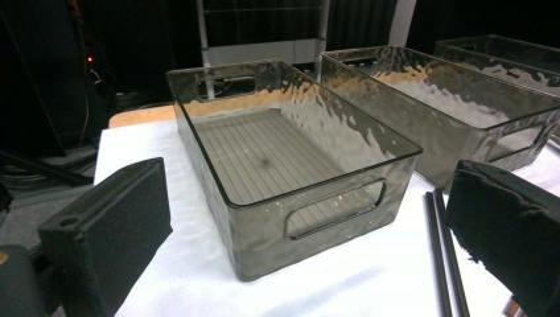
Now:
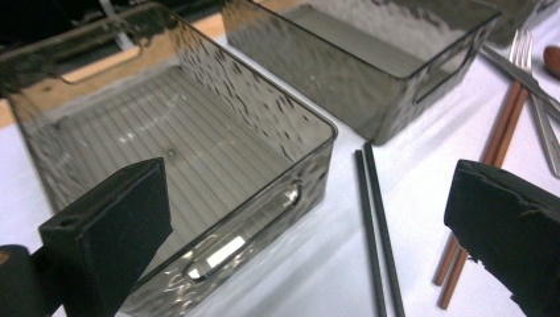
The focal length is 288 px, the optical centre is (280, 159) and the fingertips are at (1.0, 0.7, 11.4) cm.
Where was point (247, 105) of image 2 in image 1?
[336, 138]
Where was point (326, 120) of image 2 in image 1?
[413, 141]
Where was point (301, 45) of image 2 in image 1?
[387, 103]
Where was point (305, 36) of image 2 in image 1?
[393, 95]
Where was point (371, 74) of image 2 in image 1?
[450, 126]
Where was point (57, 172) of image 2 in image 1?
[198, 154]
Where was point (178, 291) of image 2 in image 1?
[272, 238]
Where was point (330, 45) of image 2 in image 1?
[416, 101]
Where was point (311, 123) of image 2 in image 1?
[397, 146]
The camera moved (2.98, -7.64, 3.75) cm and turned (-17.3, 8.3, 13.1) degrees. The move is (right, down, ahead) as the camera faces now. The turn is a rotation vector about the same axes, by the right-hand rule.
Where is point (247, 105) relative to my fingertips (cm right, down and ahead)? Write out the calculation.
Match in image 1: (336, 138)
Lens distortion: small
Corrected for the turn = (336, 138) rotated by (17.3, -8.3, -13.1) degrees = (279, 39)
Shift in y = 39 - 105 = -66 px
Pixels from centre = 39 - 159 = -120 px
Depth = (focal length · move down - pixels from centre · move ahead) / shift = (288 · (-7.64) - (-120) · 3.75) / (-66) = (-2200.32 - (-450)) / (-66) = -1750.32 / (-66) = 26.5 cm
Right of the camera = (x - centre x) · depth / focal length = (247 - 280) · 26.5 / 288 = -3.0 cm
Down from the camera = (y - centre y) · depth / focal length = (105 - 159) · 26.5 / 288 = -5.0 cm
Offset = (right, down, depth) - fingertips = (-3.0, -5.0, 26.5) - (1.0, 0.7, 11.4) = (-4.0, -5.7, 15.1) cm
If I closed now, would that point be between the fingertips? no
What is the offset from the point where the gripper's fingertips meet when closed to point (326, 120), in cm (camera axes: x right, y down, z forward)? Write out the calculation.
Match in image 1: (413, 141)
Lens distortion: small
Corrected for the turn = (413, 141) rotated by (17.3, -8.3, -13.1) degrees = (356, 27)
Shift in y = 27 - 120 = -93 px
Pixels from centre = 27 - 159 = -132 px
Depth = (focal length · move down - pixels from centre · move ahead) / shift = (288 · (-7.64) - (-132) · 3.75) / (-93) = (-2200.32 - (-495)) / (-93) = -1705.32 / (-93) = 18.3 cm
Right of the camera = (x - centre x) · depth / focal length = (326 - 280) · 18.3 / 288 = 2.9 cm
Down from the camera = (y - centre y) · depth / focal length = (120 - 159) · 18.3 / 288 = -2.5 cm
Offset = (right, down, depth) - fingertips = (2.9, -2.5, 18.3) - (1.0, 0.7, 11.4) = (1.9, -3.2, 6.9) cm
If I closed now, would that point be between the fingertips? no
